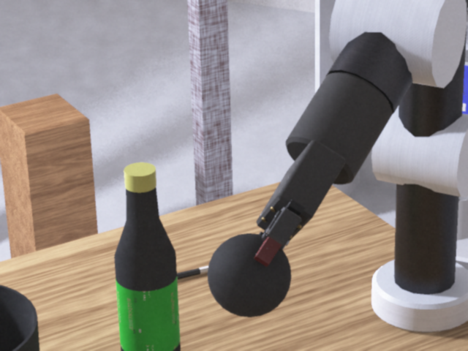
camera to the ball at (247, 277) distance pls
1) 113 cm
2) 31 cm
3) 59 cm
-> 1
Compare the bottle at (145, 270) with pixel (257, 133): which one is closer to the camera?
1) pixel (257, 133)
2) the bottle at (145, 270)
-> 2
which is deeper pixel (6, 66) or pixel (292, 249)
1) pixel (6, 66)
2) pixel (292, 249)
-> 1
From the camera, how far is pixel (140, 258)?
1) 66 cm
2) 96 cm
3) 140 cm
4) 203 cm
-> 3
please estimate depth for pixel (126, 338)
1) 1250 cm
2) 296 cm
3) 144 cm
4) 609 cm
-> 3
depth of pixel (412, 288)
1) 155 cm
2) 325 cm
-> 1
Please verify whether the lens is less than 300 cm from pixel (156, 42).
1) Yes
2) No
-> 2
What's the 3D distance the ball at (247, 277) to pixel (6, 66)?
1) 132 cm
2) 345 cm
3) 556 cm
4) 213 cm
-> 2
